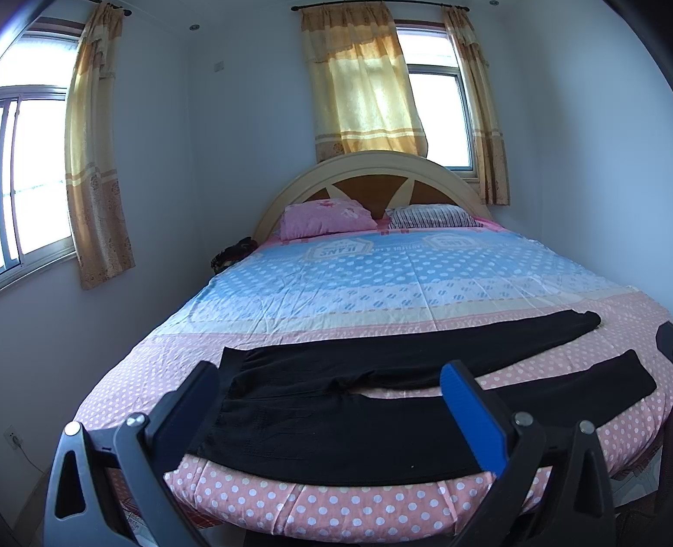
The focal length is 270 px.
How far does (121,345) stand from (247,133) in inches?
71.00

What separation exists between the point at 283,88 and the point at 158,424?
7.624 ft

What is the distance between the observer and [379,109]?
1742 mm

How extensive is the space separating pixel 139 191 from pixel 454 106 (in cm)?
247.9

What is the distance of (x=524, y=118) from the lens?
1.593m

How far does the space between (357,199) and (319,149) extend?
0.487m

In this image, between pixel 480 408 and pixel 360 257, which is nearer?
pixel 480 408

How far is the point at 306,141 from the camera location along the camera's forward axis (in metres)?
1.880

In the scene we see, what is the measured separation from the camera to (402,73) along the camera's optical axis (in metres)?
1.601

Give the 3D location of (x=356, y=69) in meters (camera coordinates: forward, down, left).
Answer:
(1.634, -1.618, -0.168)

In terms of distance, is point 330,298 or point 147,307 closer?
point 330,298

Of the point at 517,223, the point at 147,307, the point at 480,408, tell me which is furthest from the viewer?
the point at 517,223

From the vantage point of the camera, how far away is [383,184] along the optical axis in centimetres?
188.0

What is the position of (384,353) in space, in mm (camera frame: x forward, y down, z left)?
(455, 143, -86)

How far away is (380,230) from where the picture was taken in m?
1.565

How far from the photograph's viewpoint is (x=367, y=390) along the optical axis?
363 mm

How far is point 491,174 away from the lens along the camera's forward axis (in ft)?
5.721

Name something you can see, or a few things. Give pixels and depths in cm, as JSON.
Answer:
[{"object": "pink pillow", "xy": [323, 217], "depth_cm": 157.9}, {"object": "striped pillow", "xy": [431, 217], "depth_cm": 161.6}, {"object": "curved headboard", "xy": [371, 174], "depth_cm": 186.4}, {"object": "bed", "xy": [379, 268], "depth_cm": 93.7}]
